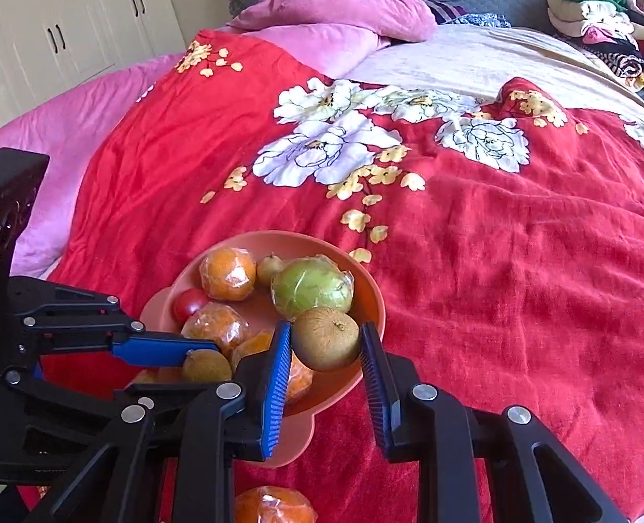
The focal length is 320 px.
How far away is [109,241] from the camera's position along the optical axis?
305 mm

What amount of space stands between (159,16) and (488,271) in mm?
2980

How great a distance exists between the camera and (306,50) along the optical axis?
48.8 centimetres

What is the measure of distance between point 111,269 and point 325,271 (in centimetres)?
23.3

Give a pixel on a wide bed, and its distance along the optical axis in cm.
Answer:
(510, 243), 19.0 cm

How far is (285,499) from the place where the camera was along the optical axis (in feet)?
0.348

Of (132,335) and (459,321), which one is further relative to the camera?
(459,321)

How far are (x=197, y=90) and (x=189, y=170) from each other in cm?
11.3

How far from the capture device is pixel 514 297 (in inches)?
6.45

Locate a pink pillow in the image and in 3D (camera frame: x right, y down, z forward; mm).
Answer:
(344, 4), at (57, -674, 634)

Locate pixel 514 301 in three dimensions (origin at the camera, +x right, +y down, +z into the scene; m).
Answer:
(0.114, 0.024, 0.162)

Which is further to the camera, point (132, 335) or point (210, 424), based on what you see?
point (132, 335)

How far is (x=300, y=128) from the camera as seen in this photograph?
0.378 m

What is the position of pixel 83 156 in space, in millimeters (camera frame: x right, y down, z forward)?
(-325, -141, 326)

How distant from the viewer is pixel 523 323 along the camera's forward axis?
154 mm

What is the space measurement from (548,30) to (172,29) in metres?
2.798

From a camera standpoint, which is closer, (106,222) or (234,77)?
(106,222)

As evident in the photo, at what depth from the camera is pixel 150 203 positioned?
342 millimetres

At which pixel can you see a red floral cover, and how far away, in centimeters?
(536,274), 16.9 centimeters

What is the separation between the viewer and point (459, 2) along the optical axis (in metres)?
1.179
